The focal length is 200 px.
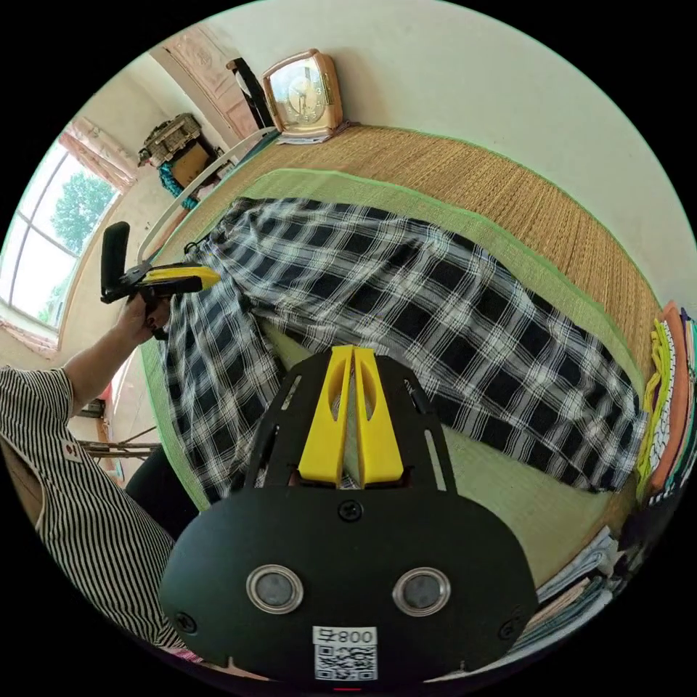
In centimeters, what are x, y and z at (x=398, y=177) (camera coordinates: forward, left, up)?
(28.1, -8.6, 32.1)

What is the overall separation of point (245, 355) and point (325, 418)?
231 mm

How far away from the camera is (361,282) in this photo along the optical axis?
0.228 metres

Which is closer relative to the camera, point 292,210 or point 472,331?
point 472,331

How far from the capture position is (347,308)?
0.224m

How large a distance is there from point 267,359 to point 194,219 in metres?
0.703

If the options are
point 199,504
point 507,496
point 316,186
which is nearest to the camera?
point 507,496

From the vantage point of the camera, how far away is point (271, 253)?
0.968 ft

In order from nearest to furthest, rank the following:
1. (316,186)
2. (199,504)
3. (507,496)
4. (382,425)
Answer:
(382,425), (507,496), (199,504), (316,186)

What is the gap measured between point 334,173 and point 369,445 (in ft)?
1.628

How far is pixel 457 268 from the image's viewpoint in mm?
198

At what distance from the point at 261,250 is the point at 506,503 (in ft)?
1.679

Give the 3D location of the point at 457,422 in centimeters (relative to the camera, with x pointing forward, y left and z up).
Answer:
(17.6, -10.3, -6.6)

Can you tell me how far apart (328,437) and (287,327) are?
8.03 inches

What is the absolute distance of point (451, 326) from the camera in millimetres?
189

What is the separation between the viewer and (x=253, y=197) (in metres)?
0.394

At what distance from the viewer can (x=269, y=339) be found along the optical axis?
0.844 ft

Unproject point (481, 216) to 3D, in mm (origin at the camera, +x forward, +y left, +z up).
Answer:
(216, -184, 197)

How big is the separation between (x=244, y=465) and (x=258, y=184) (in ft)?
2.162

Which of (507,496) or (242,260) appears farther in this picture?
(242,260)

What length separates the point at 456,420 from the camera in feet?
0.577

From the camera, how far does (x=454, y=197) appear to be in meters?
0.242

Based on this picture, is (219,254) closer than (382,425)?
No
